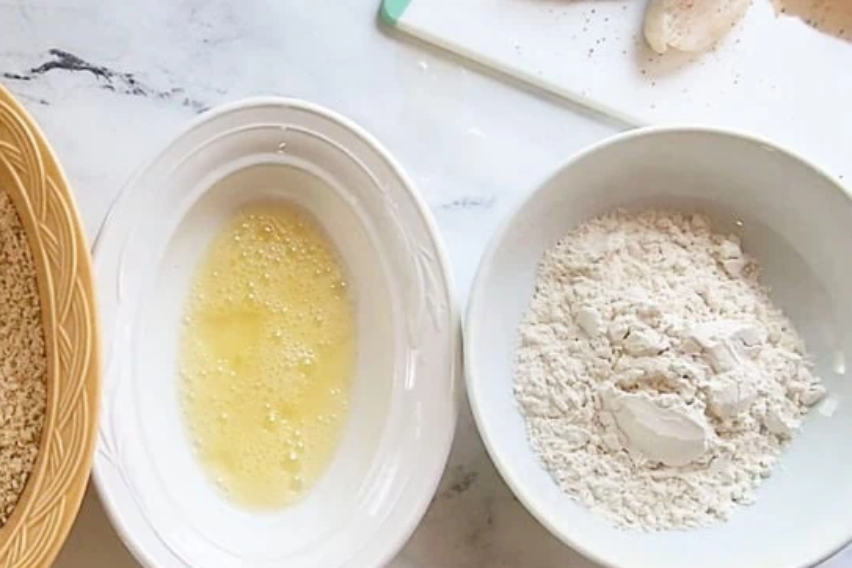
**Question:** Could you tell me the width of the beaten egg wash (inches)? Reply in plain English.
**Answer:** About 3.3 inches.

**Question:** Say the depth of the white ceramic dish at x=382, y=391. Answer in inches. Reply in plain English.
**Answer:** Close to 34.5 inches.

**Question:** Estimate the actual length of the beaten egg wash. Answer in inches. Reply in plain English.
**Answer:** 5.8 inches.

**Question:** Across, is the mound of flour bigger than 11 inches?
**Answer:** no

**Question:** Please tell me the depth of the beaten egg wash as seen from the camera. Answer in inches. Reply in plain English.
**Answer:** About 34.9 inches.

